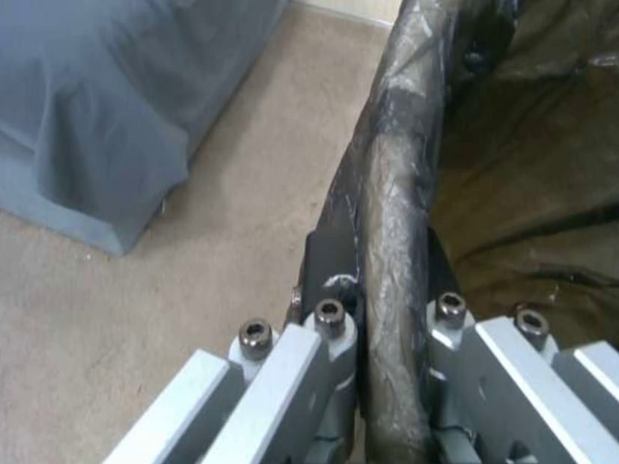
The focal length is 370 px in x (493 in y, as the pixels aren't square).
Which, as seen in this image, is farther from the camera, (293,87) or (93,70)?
(293,87)

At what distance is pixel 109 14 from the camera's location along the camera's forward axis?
0.428m

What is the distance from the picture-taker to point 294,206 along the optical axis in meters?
0.682

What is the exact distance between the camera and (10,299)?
1.857 feet

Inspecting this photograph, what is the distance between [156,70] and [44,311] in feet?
1.061

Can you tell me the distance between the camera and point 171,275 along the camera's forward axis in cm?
59.8

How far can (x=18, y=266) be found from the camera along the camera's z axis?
59.6 centimetres

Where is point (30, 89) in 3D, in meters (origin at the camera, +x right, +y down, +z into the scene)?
(-0.294, -0.113, 0.393)

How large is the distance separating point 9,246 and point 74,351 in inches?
8.32

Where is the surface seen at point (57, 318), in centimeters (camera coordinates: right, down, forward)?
(-37.3, 9.6, 55.3)

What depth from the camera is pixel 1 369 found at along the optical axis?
511mm

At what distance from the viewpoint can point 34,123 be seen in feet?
1.349

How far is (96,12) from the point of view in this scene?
422 mm

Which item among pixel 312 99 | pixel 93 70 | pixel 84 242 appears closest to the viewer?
pixel 93 70

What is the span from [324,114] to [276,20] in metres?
0.300

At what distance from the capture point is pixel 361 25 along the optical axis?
1.035 m

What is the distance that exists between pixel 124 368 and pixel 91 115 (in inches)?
10.38

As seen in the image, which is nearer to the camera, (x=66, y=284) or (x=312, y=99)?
(x=66, y=284)

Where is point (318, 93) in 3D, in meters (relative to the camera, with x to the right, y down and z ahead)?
(0.023, -0.242, 0.862)

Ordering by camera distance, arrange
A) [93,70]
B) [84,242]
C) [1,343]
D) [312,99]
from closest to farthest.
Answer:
[93,70] → [1,343] → [84,242] → [312,99]

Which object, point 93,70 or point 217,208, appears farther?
point 217,208

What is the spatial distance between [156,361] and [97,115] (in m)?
0.262

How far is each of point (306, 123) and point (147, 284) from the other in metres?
0.408
